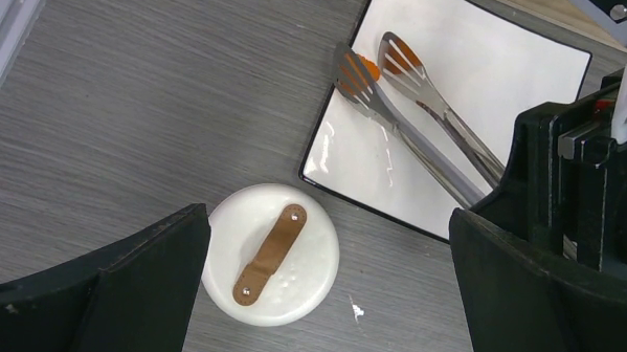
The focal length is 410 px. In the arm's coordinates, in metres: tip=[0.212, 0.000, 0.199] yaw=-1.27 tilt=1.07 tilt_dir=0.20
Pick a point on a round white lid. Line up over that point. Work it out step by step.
Round white lid: pixel (271, 254)
Going straight down, the gripper lands at: (291, 227)
Offset right in the image ~ -0.014 m
Offset up in the image ~ -0.019 m
Image right, in the arm's axes = (cos(yaw), sin(yaw)) = (cos(-1.27), sin(-1.27)) = (0.296, -0.955)
Image up, in the arm's axes = (-sin(yaw), cos(yaw)) = (0.955, 0.296)
Move = offset right * image right + offset up * image up = -0.014 * (0.296, -0.955) + (-0.019) * (0.955, 0.296) = (-0.022, 0.008) m
Goal = tip + move = (0.212, 0.000) + (-0.022, 0.008) = (0.190, 0.008) m
Distance to move = sqrt((-0.022)**2 + 0.008**2) = 0.023 m
Already lined up (within 0.02 m)? 0.023 >= 0.02, so no
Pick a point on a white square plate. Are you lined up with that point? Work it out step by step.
White square plate: pixel (502, 62)
Going straight down, the gripper lands at: (291, 227)
Offset right in the image ~ 0.189 m
Offset up in the image ~ 0.153 m
Image right, in the arm's axes = (cos(yaw), sin(yaw)) = (cos(-1.27), sin(-1.27)) = (0.296, -0.955)
Image up, in the arm's axes = (-sin(yaw), cos(yaw)) = (0.955, 0.296)
Move = offset right * image right + offset up * image up = 0.189 * (0.296, -0.955) + 0.153 * (0.955, 0.296) = (0.202, -0.135) m
Goal = tip + move = (0.212, 0.000) + (0.202, -0.135) = (0.414, -0.135) m
Distance to move = sqrt(0.202**2 + (-0.135)**2) = 0.243 m
Lined up (within 0.02 m)? 0.243 >= 0.02, so no
